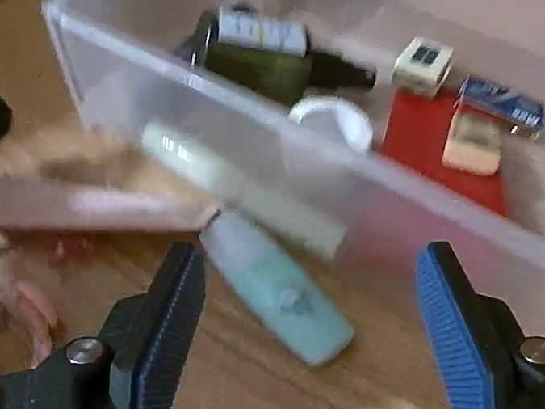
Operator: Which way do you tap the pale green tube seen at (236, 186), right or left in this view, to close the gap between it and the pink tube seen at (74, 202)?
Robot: Left
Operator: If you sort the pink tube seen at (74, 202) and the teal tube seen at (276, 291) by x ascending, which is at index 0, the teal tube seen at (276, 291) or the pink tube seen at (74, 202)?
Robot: The pink tube
